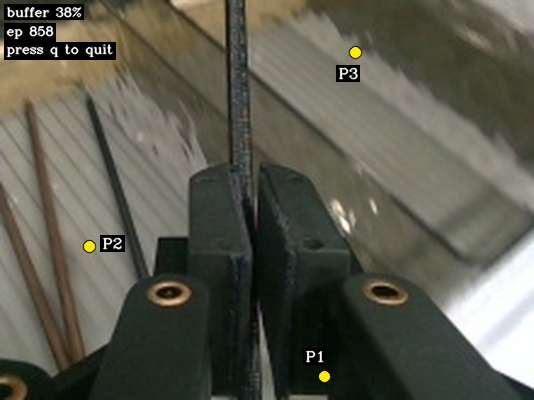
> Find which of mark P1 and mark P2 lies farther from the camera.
mark P2
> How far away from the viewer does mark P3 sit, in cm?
40.2 centimetres
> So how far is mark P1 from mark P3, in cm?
35.2 centimetres
